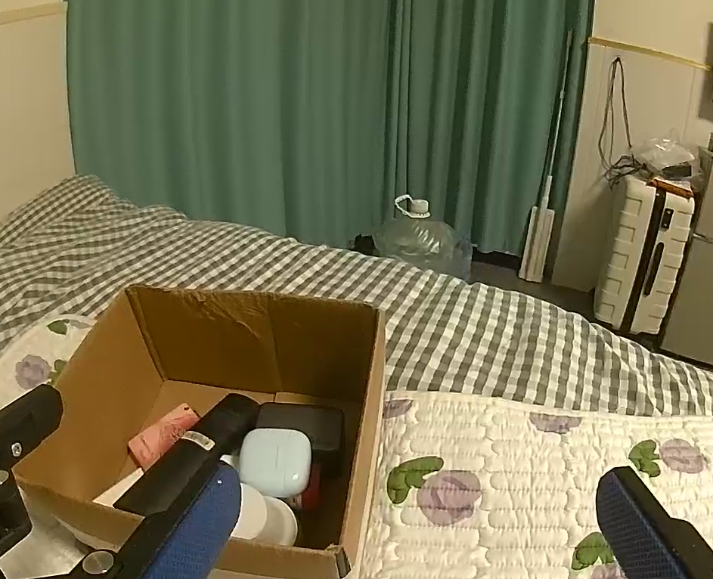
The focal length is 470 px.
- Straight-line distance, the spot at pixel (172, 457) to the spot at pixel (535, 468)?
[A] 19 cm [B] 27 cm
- B
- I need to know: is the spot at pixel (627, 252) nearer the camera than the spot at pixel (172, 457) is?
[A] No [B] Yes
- A
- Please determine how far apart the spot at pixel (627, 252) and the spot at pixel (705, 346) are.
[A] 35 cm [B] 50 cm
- B
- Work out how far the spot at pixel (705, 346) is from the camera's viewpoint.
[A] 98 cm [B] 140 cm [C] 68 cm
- B
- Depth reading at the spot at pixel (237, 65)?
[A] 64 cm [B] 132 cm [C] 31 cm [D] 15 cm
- B
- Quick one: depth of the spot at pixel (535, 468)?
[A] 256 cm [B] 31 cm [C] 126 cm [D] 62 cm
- B
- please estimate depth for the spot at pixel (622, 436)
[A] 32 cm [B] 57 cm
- A
